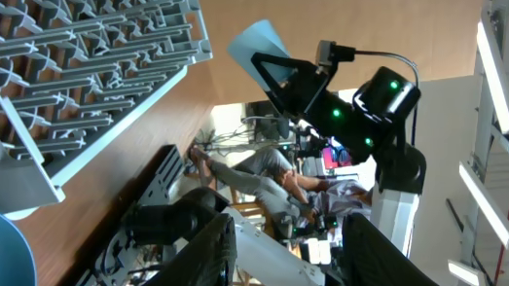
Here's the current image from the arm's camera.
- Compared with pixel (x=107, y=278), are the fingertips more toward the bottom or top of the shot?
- top
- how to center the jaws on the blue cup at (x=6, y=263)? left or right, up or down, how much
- left 11.0 inches; down 7.6 inches
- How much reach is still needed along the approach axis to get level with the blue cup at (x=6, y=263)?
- around 5.6 inches
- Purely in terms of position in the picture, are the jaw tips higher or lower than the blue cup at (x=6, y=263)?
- higher
